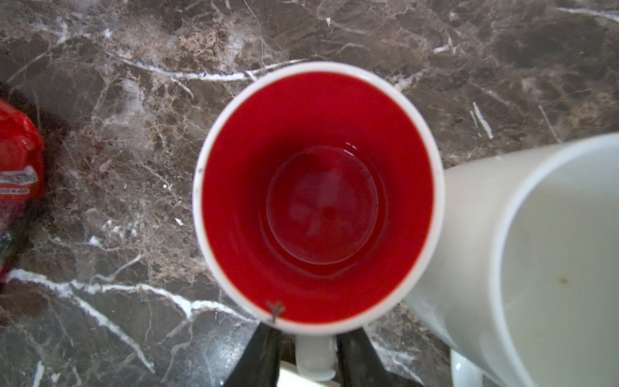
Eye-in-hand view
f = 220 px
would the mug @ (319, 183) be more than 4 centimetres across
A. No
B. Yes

B

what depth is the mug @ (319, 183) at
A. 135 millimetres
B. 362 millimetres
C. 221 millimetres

A

